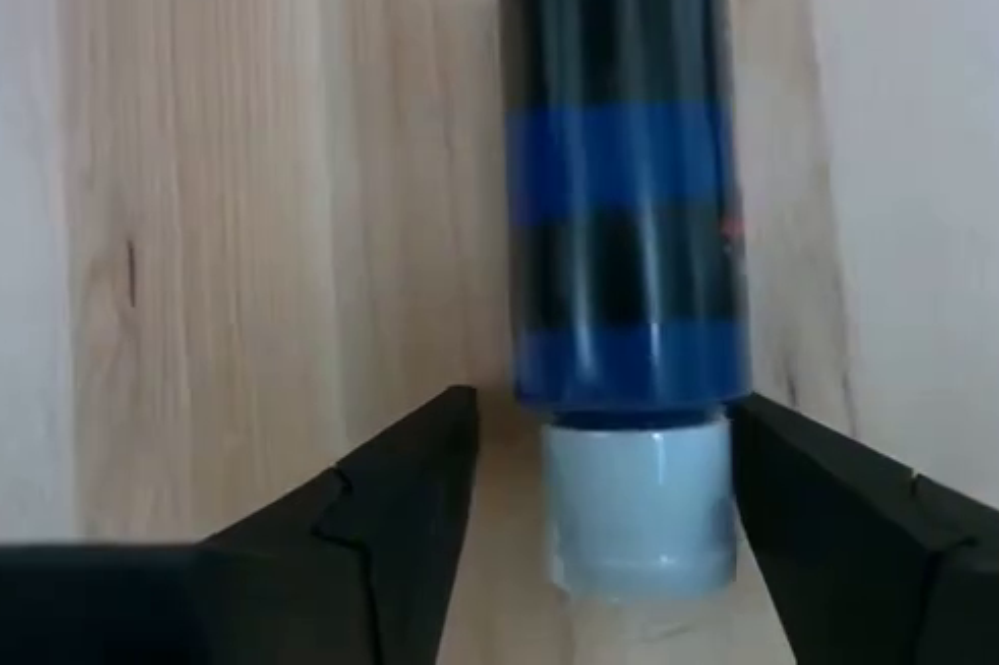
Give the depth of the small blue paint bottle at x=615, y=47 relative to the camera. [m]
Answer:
approximately 0.082 m
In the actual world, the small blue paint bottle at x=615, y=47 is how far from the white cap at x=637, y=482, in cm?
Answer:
approximately 5.4 cm
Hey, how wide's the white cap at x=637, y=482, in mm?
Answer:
approximately 24 mm
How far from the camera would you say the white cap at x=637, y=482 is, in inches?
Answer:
approximately 3.3 in
